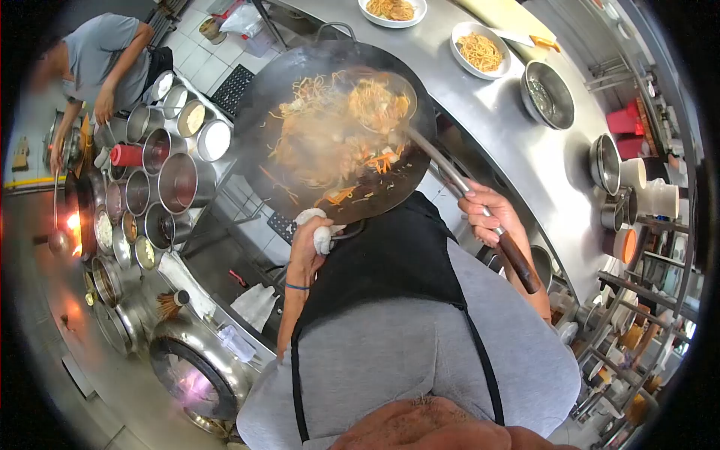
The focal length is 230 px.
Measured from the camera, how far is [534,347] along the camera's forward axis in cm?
15.7

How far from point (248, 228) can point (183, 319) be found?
85.5cm

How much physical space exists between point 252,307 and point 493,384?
0.783m

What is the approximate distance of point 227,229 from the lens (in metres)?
1.266

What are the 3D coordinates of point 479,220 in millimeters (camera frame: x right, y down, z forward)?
(193, 6, 328)

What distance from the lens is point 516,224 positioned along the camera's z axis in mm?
304

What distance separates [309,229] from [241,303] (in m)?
0.516

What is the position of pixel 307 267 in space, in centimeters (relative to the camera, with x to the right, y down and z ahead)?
(-9.0, 9.4, 41.1)

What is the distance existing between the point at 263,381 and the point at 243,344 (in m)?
0.455

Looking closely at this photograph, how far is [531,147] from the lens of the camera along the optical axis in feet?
1.780

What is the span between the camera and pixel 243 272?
35.62 inches

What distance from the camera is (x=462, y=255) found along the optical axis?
312mm

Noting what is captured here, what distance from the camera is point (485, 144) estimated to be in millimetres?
539

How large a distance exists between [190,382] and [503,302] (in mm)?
1151

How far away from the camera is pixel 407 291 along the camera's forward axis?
0.257 m

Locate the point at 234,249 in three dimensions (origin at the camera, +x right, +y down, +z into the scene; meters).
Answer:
(-0.637, 0.170, 1.075)

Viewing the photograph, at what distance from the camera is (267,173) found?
18.33 inches

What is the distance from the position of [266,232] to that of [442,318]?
136.9 centimetres
